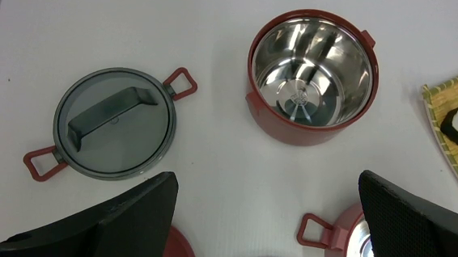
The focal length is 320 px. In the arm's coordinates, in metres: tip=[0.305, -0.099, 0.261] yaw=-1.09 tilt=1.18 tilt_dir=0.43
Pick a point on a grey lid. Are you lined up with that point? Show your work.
Grey lid: at (116, 118)
Where the gripper would land, going straight down: (242, 215)
Gap right in the image ≈ -0.158 m
Gap up in the image ≈ 0.112 m
Image right, in the arm's axes = (cos(yaw), sin(yaw)) = (cos(-1.09), sin(-1.09)) = (0.462, -0.887)
Image up, in the arm's axes = (-sin(yaw), cos(yaw)) = (0.887, 0.462)
Move = gap right × image right + gap up × image up = -0.158 × (0.462, -0.887) + 0.112 × (0.887, 0.462) = (0.026, 0.192) m
Target = tip + move = (0.305, -0.099) + (0.026, 0.192) = (0.331, 0.093) m
Length of the move = √(0.026² + 0.192²) = 0.194 m
Lined up (within 0.02 m)? 0.194 ≥ 0.02, so no
